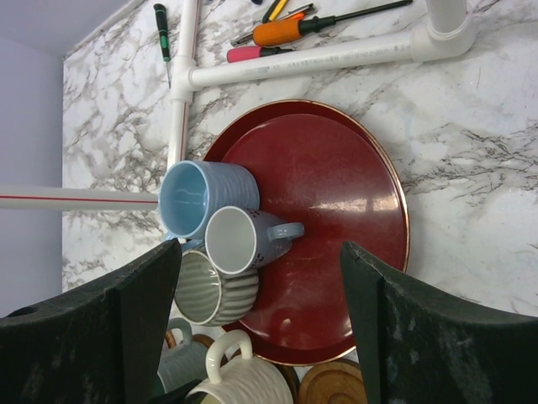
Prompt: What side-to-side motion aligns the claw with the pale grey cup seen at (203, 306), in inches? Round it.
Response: left: 3 in

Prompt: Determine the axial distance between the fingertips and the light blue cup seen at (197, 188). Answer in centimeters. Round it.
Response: 22 cm

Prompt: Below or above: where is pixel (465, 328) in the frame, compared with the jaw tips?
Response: below

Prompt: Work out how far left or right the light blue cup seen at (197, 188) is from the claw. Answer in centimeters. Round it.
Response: left: 9 cm

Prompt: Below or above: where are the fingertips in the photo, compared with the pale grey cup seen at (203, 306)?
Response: above

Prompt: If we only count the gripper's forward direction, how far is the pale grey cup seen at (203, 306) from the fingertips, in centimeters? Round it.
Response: 8 cm

